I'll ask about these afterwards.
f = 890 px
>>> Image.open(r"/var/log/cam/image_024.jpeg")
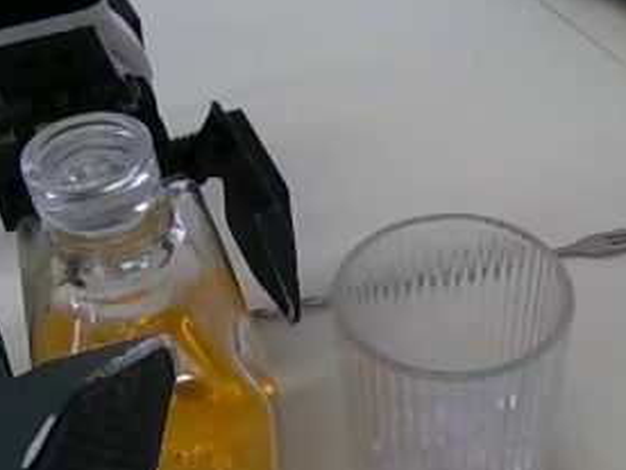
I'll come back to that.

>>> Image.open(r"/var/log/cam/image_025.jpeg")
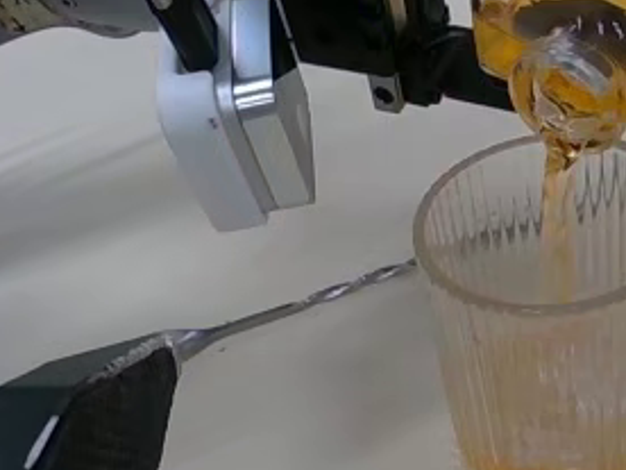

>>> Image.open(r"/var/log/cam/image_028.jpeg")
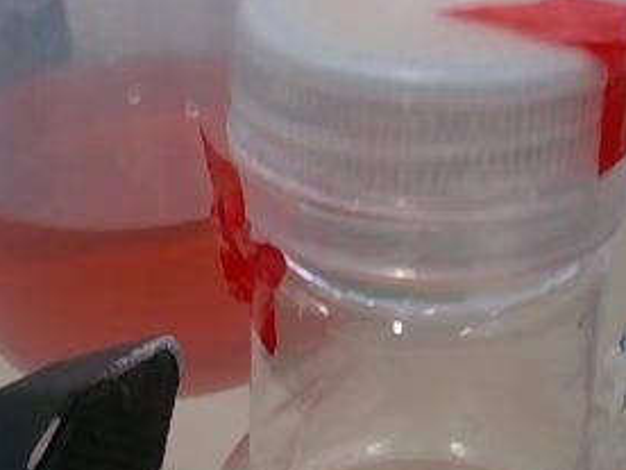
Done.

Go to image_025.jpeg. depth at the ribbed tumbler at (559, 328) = 19 centimetres
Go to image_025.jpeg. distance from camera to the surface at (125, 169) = 44 centimetres
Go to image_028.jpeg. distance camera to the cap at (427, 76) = 6 centimetres
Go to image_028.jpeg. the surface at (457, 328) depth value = 8 centimetres
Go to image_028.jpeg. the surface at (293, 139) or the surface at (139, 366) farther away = The surface at (139, 366)
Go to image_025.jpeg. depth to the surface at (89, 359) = 9 centimetres
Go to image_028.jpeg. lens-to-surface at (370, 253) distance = 7 centimetres
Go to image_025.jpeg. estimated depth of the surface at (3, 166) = 47 centimetres
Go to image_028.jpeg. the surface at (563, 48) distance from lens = 6 centimetres
